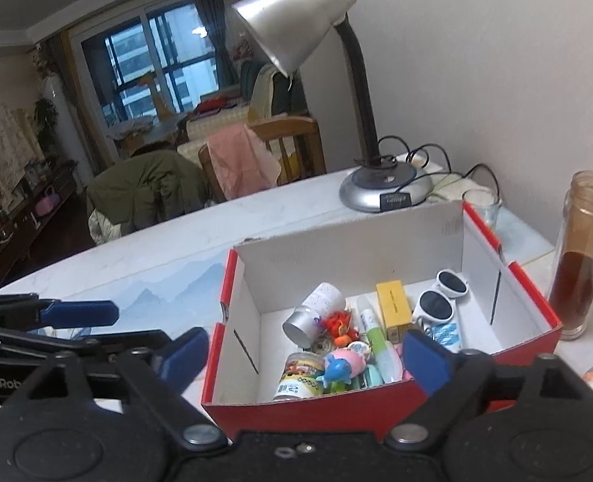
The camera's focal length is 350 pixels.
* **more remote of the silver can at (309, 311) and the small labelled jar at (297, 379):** The silver can.
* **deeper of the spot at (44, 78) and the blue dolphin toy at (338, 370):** The spot at (44, 78).
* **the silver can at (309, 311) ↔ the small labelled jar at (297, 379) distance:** 75 mm.
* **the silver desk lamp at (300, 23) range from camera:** 400 mm.
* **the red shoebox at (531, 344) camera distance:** 201 mm.
